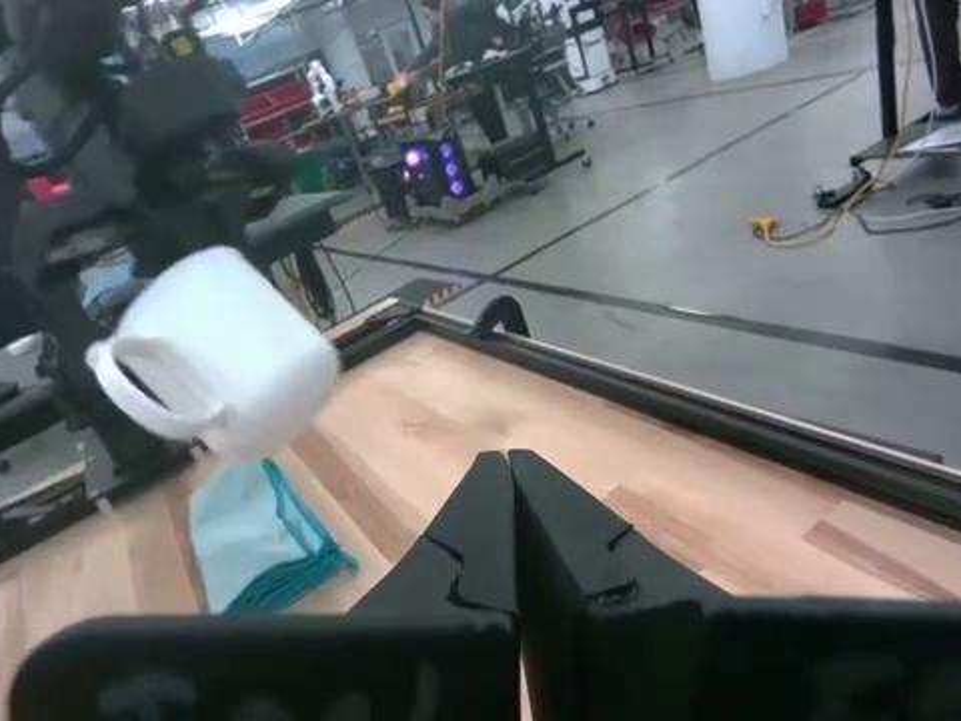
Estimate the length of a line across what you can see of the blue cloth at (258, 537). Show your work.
True size ≈ 9.5 cm
Edges: (201, 569), (310, 509)
Size in the image = √((310 − 201)² + (569 − 509)²) = 124 px
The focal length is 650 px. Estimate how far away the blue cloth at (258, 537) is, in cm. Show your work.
Depth = focal length × true size ÷ size in the image = 650 × 9.5 ÷ 124 = 49.8 cm
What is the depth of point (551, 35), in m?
5.099
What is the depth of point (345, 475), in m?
0.590
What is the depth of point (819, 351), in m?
2.040
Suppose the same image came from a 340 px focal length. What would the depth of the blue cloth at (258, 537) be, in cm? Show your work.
Depth = focal length × true size ÷ size in the image = 340 × 9.5 ÷ 124 = 26.0 cm
